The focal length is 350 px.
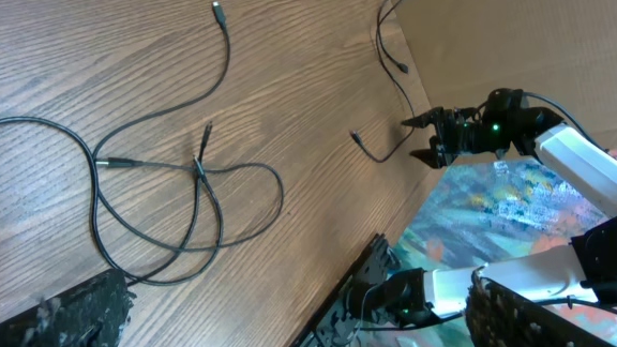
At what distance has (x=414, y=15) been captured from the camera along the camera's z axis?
85.4 centimetres

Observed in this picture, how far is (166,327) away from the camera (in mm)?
429

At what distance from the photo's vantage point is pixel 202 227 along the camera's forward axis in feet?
1.55

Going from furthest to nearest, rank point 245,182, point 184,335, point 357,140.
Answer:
1. point 357,140
2. point 245,182
3. point 184,335

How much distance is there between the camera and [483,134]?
2.074 feet

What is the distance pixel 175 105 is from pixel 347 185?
14.09 inches

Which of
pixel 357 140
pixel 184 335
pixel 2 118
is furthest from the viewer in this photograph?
pixel 357 140

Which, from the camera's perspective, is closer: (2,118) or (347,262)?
(2,118)

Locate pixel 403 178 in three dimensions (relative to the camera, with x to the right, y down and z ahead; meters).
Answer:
(0.222, 0.011, 0.822)

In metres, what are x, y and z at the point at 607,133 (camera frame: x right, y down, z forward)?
(0.640, -0.086, 0.747)

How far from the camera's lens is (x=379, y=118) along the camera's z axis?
30.72 inches

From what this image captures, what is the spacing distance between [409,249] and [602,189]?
3.031 ft

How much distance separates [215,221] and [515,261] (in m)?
0.40

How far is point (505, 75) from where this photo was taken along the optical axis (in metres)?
0.81

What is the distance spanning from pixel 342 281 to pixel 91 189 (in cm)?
43.9

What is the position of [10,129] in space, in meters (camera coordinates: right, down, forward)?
(-0.302, -0.045, 0.342)

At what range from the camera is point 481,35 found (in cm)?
79.1

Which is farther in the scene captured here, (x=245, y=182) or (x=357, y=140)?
(x=357, y=140)

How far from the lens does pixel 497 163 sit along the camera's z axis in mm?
941

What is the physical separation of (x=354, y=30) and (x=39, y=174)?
62.7cm

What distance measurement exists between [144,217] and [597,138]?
90.8 centimetres

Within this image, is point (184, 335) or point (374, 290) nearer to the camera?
point (184, 335)

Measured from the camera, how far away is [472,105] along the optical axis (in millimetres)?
884
